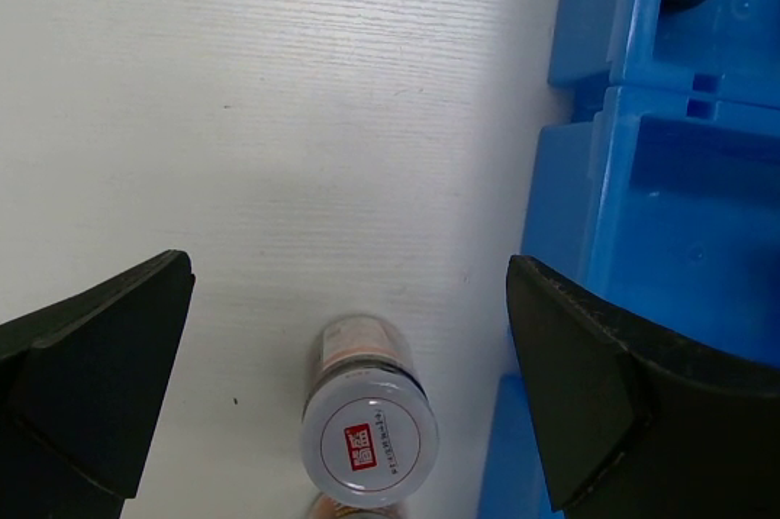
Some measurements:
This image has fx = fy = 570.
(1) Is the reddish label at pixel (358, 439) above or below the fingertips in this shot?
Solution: below
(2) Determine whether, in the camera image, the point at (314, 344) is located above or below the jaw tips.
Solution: below
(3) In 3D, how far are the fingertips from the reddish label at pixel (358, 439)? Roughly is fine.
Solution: about 13 centimeters
